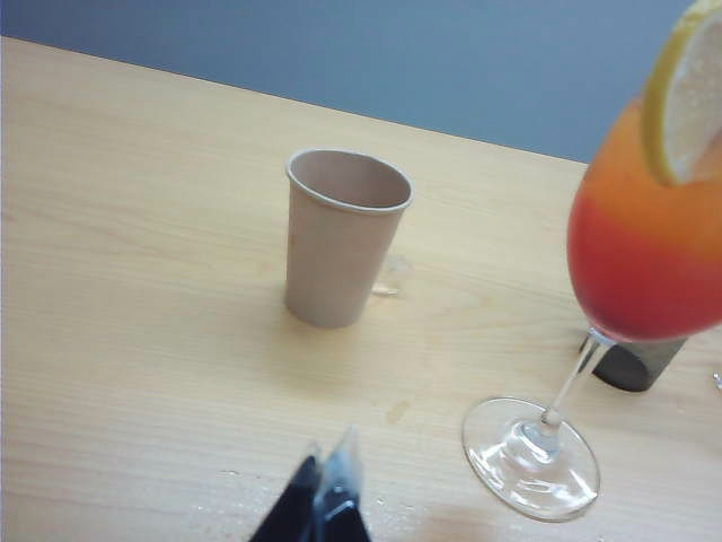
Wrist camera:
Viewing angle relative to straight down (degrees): 56 deg
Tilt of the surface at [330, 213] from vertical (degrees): 8 deg
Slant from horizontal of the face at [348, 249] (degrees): 80 deg
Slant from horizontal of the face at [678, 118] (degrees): 85 deg
